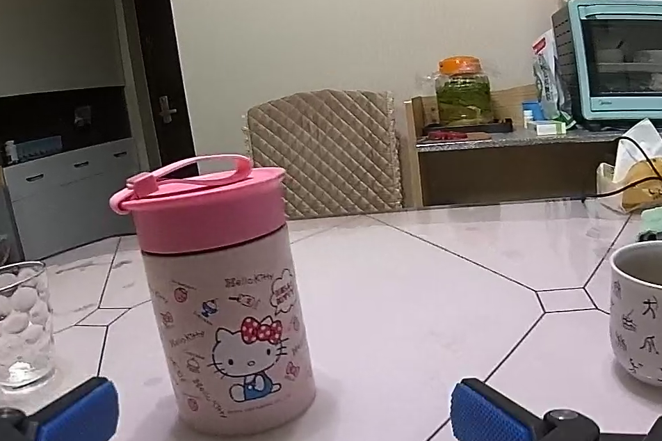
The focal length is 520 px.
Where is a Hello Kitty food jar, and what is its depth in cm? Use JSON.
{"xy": [213, 236], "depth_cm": 24.4}
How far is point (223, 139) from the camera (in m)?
1.58
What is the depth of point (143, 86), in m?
3.10
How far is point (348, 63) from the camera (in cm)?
138.0
